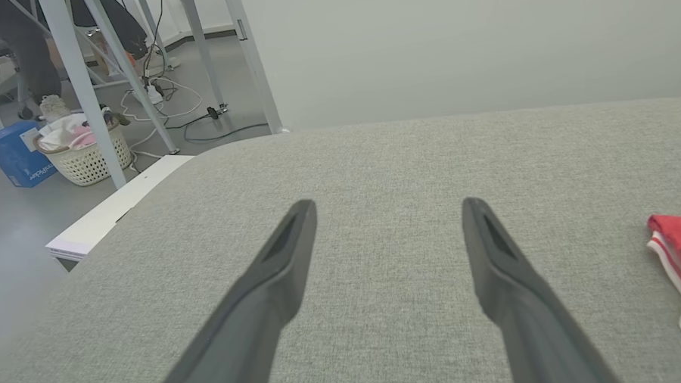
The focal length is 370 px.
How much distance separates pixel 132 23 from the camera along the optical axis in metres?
2.174

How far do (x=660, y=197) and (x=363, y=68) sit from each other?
500 mm

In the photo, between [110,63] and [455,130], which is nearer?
[455,130]

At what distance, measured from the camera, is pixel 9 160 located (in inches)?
55.57

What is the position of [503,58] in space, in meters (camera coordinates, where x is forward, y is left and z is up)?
(0.570, -0.264, 0.216)

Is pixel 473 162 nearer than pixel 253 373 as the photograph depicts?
No

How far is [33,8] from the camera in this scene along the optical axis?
2.007 metres

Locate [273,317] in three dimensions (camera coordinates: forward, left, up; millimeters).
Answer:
(76, 13, -25)

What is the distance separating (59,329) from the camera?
0.285 meters

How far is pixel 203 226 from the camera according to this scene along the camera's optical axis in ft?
1.119

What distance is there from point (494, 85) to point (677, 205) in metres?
0.421

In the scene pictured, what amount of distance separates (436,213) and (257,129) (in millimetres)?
1269

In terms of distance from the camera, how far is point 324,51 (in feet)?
2.117

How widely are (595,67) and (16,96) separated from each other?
321.0cm

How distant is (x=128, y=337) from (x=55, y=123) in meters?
1.457

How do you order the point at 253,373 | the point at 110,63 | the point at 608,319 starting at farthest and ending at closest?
1. the point at 110,63
2. the point at 608,319
3. the point at 253,373

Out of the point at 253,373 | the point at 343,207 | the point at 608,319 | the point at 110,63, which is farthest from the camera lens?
the point at 110,63

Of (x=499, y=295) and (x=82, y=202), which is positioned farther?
(x=82, y=202)

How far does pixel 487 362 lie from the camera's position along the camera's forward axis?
7.18 inches

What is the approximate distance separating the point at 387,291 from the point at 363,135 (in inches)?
9.05

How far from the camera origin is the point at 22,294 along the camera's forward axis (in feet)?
3.271

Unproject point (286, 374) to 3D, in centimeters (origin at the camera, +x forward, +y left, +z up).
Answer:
(20.7, 2.9, -10.1)

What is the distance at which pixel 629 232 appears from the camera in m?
0.217
